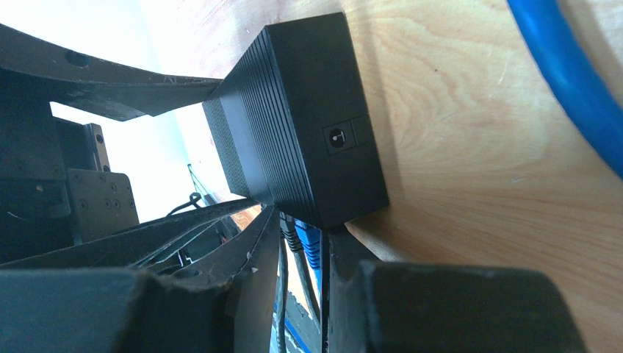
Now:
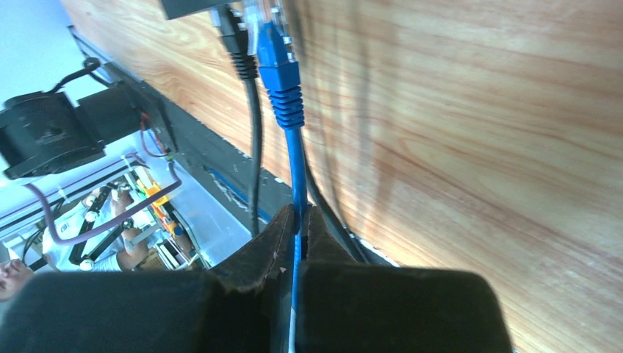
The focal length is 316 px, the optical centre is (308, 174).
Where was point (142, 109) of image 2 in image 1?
[223, 234]
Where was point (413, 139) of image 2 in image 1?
hidden
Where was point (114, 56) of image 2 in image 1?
[212, 190]
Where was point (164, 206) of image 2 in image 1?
hidden
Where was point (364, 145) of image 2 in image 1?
hidden
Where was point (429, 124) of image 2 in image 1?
hidden
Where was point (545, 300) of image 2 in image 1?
out of view
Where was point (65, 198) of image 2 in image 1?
hidden
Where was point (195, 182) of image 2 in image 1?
hidden
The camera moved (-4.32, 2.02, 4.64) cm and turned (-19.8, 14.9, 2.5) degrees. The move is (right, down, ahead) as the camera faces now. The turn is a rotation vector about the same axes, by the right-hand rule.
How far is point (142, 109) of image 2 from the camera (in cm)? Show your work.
In image 1: (223, 234)
Lens distortion: small
Corrected for the turn = (223, 234) rotated by (19.8, -14.9, -2.5) degrees = (127, 130)
Parallax in y = 130 - 109 = 21 px
Pixels from centre = 130 - 174 = -44 px
Depth = (focal length * move down - pixels from centre * move ahead) / parallax = (316 * 2.02 - (-44) * 4.64) / 21 = (638.32 - (-204.16)) / 21 = 842.48 / 21 = 40.1 cm
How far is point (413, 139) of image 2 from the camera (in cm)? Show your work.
In image 1: hidden, so can't triangulate
Estimated depth: about 11.2 cm
